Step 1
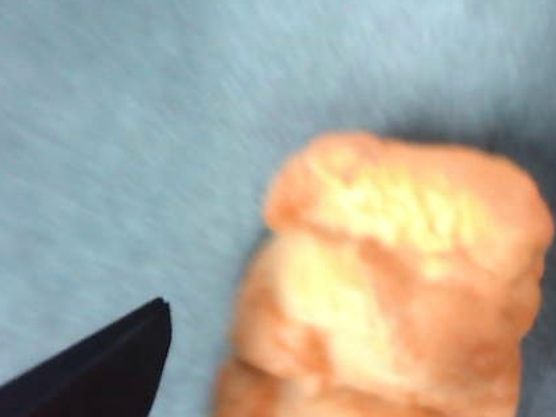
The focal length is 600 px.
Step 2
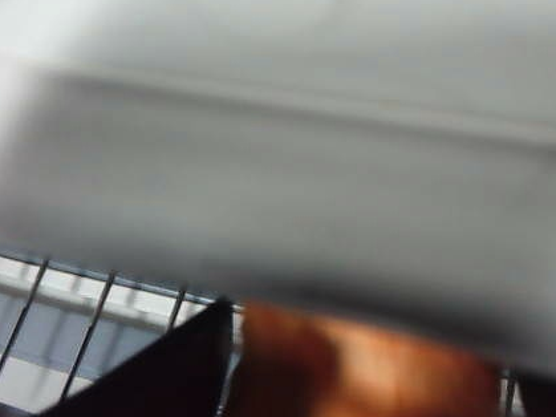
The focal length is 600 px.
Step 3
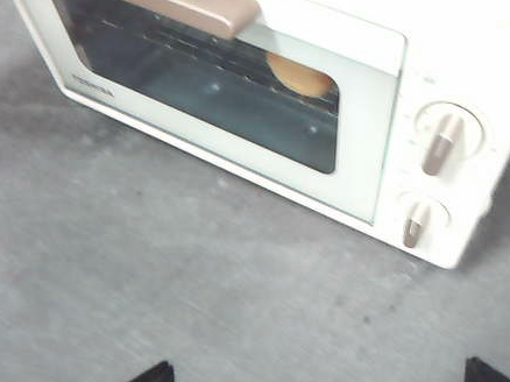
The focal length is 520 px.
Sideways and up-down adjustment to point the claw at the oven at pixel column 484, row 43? right: 0.073 m and up: 0.073 m
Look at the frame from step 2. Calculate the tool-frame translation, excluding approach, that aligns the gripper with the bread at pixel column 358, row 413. left: 0.003 m and down: 0.006 m
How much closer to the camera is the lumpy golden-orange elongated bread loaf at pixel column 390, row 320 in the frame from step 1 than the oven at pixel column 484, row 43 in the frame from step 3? 0.131 m
